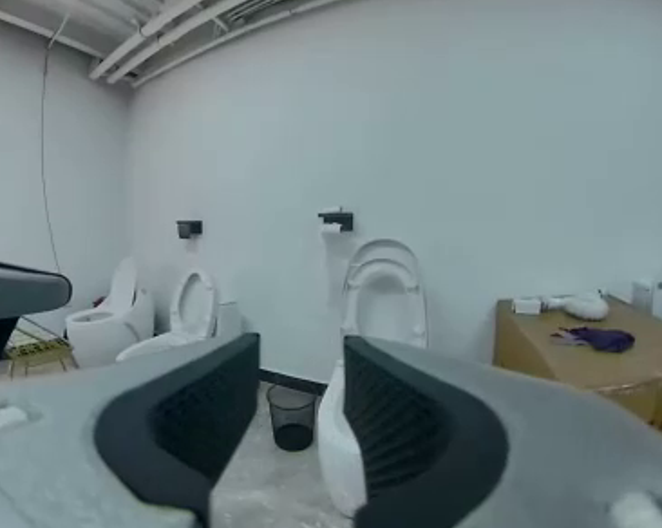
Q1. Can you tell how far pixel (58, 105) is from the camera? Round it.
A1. 1.4 metres.

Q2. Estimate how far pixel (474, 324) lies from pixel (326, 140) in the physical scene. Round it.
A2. 1.3 metres.

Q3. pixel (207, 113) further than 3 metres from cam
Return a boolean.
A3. False

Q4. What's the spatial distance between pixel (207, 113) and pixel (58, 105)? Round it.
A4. 1.5 metres.

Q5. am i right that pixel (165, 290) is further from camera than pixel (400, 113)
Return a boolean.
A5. True

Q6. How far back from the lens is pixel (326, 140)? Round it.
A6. 1.4 metres.

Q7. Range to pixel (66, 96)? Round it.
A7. 1.5 metres.

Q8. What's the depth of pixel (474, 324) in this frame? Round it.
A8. 1.3 metres.

